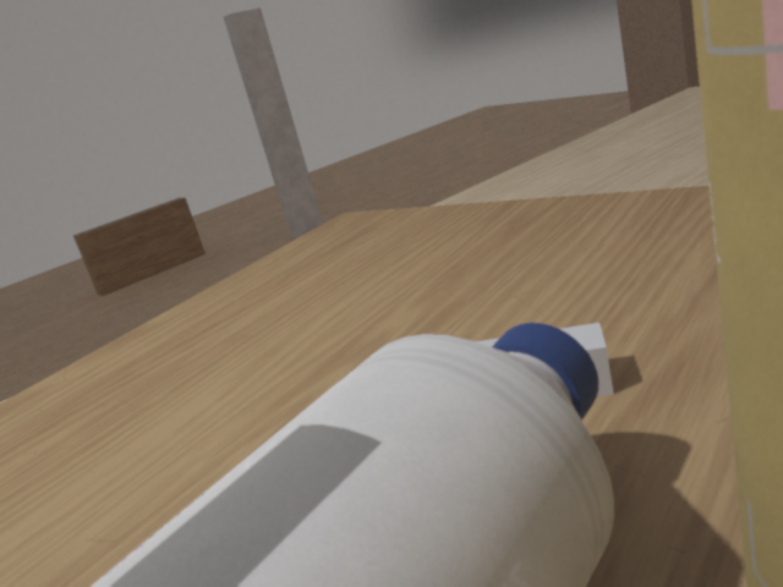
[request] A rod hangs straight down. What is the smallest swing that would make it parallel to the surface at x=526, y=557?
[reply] 21°
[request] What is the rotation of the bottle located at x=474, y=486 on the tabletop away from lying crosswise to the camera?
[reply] 55°
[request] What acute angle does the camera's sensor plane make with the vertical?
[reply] 20°
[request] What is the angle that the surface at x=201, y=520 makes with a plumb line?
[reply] 80°
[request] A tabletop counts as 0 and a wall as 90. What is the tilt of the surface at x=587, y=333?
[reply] 0°
